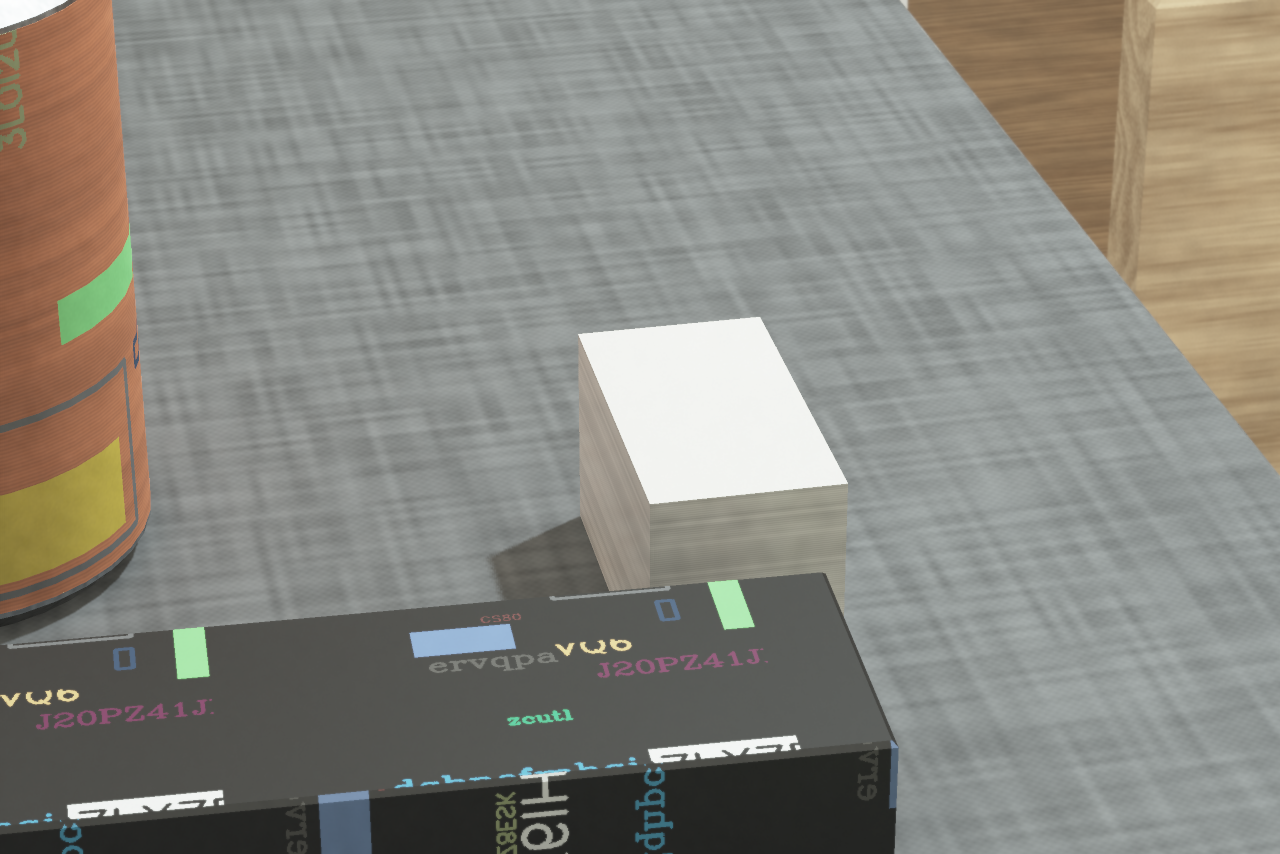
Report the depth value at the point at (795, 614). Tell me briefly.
It's roughly 20.3 inches from the lens.
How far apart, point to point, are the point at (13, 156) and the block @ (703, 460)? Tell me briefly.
About 4.7 inches apart.
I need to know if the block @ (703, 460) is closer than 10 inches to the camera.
no
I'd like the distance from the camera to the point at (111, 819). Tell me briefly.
That's 18.5 inches.
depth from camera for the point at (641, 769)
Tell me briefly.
I'd estimate 18.9 inches.
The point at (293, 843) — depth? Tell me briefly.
Its depth is about 18.7 inches.
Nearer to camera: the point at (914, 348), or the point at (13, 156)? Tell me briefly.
Looks like the point at (13, 156).
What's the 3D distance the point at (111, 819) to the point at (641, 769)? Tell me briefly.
Close to 2.8 inches.
